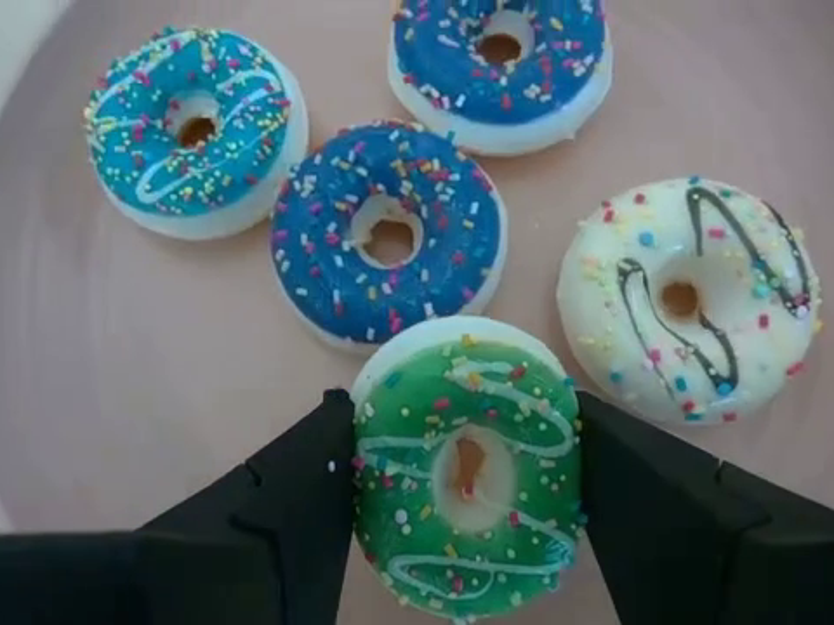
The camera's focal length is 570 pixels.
If a box is put right beside the small green donut at (469, 518) on its right-hand side in the picture, is it horizontally closer to the blue-iced donut at (195, 111) than the small green donut at (469, 518) is?
A) no
B) yes
A)
To put the pink plate at (146, 363) at the image centre by sliding the object itself, should it move right or left?
A) left
B) right
B)
After mirroring the image left-to-right, is the blue-iced donut at (195, 111) on the left or right side?
A) right
B) left
A)
If this picture were rotated 90 degrees clockwise, which of the small green donut at (469, 518) or the small blue donut at (390, 172) would be further left?
A) the small blue donut
B) the small green donut
B)
Treating the picture as a map oriented with north at the top, which is further south: the blue-iced donut at (195, 111) or the small green donut at (469, 518)?
A) the small green donut
B) the blue-iced donut
A)
